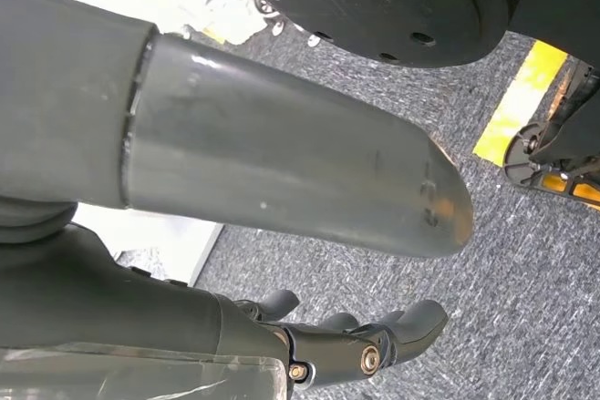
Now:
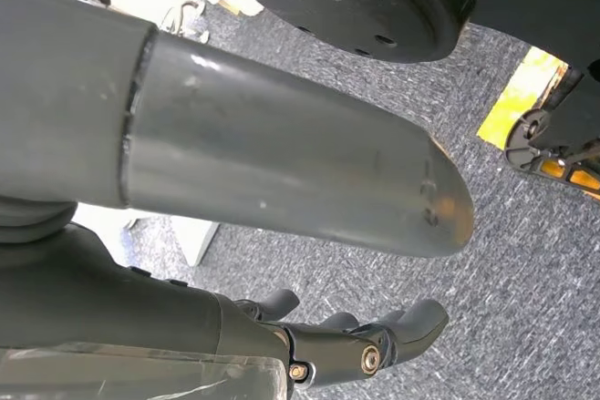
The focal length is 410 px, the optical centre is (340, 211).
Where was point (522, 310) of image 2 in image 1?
[533, 329]
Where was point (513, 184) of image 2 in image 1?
[514, 200]
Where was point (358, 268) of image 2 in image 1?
[358, 293]
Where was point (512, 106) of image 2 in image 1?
[507, 123]
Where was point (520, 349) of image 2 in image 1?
[534, 371]
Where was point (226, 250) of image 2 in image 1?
[218, 280]
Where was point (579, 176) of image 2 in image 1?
[582, 189]
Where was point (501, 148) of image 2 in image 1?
[498, 165]
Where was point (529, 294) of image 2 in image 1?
[539, 313]
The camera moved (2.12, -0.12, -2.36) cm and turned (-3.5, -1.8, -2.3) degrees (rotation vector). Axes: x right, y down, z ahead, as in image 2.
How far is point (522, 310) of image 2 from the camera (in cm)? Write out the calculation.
In image 1: (533, 329)
Lens distortion: small
Corrected for the turn = (533, 329) rotated by (3.5, 1.8, 2.3) degrees = (541, 312)
Disparity in x = 541 - 522 = 19 px
Pixels from centre = 541 - 340 = 201 px
Depth = (focal length × move right - pixels from centre × move ahead) / disparity = (410 × 2.12 - 201 × (-2.36)) / 19 = (869.2 - (-474.36)) / 19 = 1343.56 / 19 = 70.7 cm
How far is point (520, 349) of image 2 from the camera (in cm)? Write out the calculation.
In image 1: (534, 371)
Lens distortion: small
Corrected for the turn = (534, 371) rotated by (3.5, 1.8, 2.3) degrees = (539, 353)
Disparity in x = 539 - 520 = 19 px
Pixels from centre = 539 - 340 = 199 px
Depth = (focal length × move right - pixels from centre × move ahead) / disparity = (410 × 2.12 - 199 × (-2.36)) / 19 = (869.2 - (-469.64)) / 19 = 1338.84 / 19 = 70.5 cm
